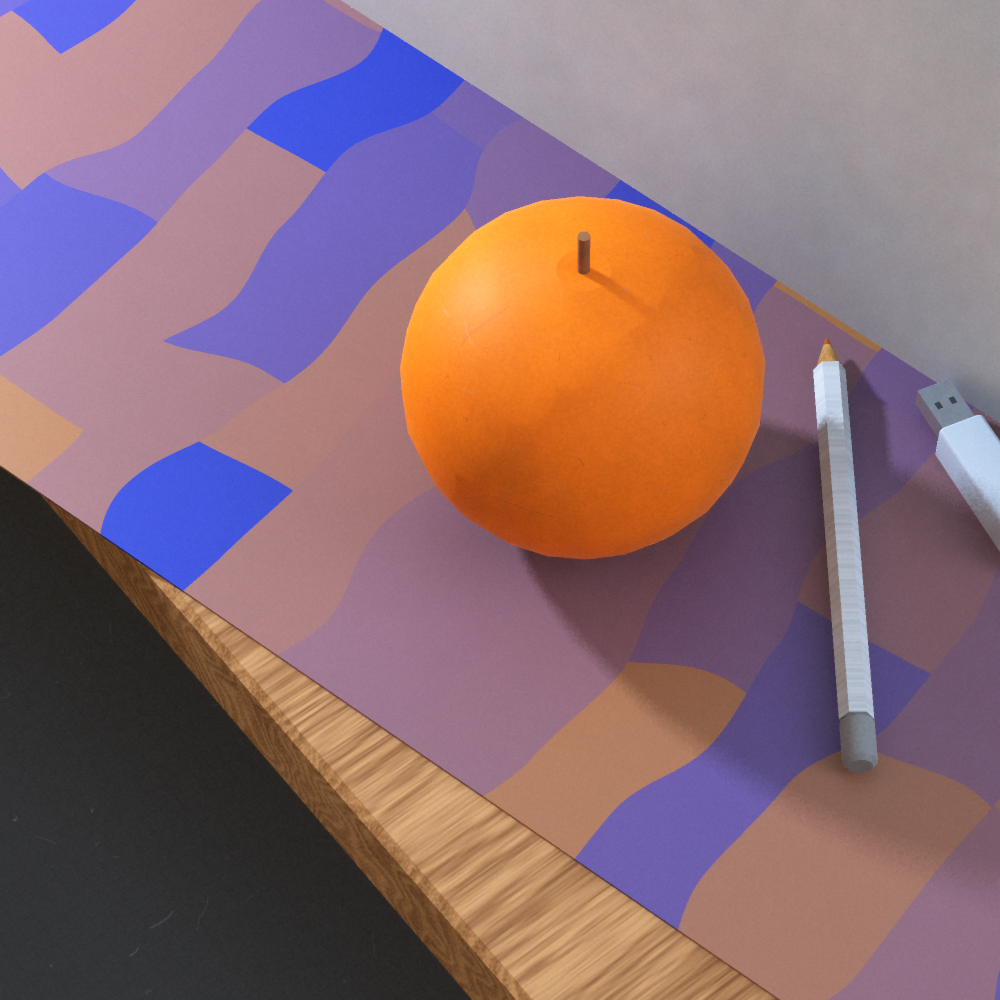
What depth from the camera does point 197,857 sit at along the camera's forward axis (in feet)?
4.880

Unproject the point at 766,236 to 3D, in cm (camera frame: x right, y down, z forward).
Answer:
(6.1, -6.0, 61.8)

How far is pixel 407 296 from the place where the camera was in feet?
2.053

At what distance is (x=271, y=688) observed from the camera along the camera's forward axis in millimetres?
567

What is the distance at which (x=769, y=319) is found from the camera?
0.620 m

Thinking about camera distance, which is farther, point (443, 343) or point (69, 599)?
point (69, 599)

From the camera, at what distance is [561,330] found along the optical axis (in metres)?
0.532

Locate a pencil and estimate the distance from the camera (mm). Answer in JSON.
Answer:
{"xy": [844, 565], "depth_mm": 573}

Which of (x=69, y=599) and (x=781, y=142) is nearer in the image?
(x=781, y=142)

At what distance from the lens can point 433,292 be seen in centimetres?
55.3

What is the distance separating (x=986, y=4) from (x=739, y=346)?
8.3 centimetres

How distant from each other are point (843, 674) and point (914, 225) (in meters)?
0.098

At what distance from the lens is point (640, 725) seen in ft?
1.834

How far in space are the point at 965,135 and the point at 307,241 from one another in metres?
0.166

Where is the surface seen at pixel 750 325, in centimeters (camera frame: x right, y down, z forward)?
(5.1, -3.6, 55.3)

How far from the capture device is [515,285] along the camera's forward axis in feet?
1.768

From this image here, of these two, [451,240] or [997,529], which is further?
[451,240]

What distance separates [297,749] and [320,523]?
54 mm
